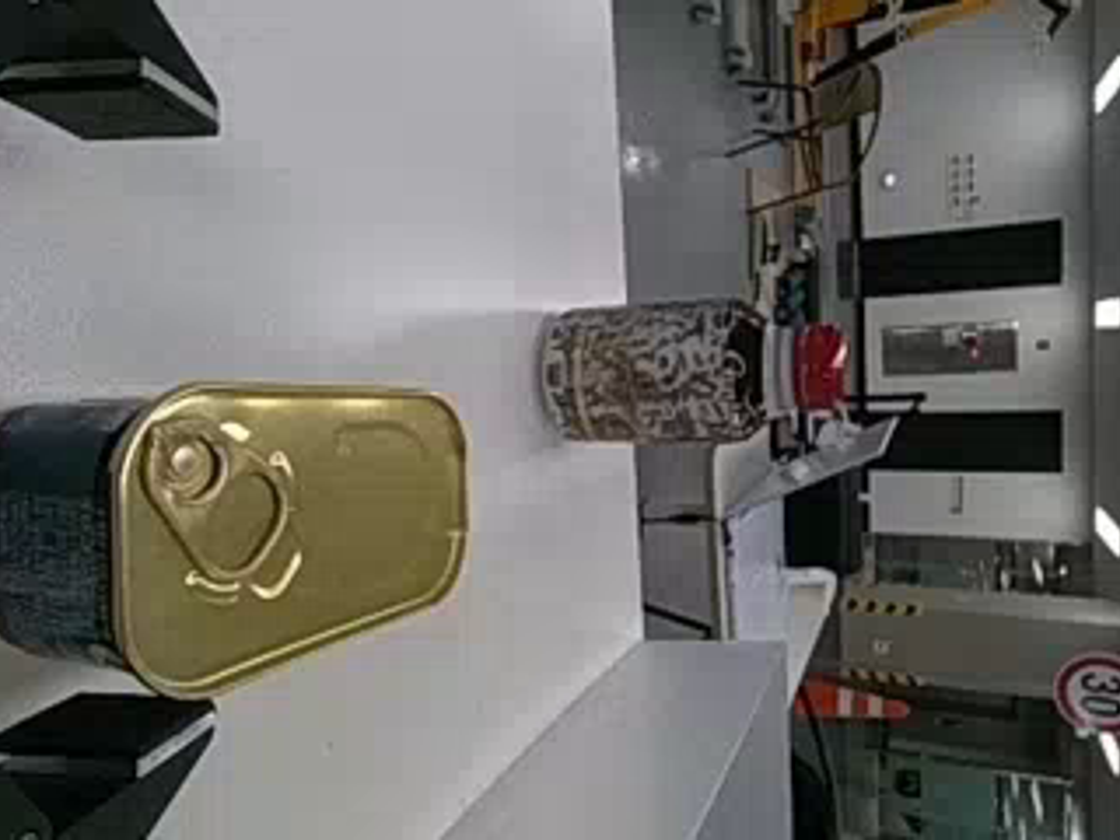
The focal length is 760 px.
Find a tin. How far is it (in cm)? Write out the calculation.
Pixel: (222, 523)
Endpoints: (220, 386), (220, 691)
Size in the image = 691 − 386 = 305 px
Real size ≈ 5.8 cm
Distance from the camera = focal length × real size ÷ size in the image = 760 × 5.8 ÷ 305 = 14.5 cm
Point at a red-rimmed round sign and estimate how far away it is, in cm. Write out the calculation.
Pixel: (1100, 687)
Endpoints: (1104, 656), (1104, 729)
Size in the image = 729 − 656 = 73 px
Real size ≈ 40.5 cm
Distance from the camera = focal length × real size ÷ size in the image = 760 × 40.5 ÷ 73 = 421.6 cm
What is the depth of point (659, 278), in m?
3.019
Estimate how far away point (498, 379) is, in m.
0.325
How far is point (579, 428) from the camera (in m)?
0.353
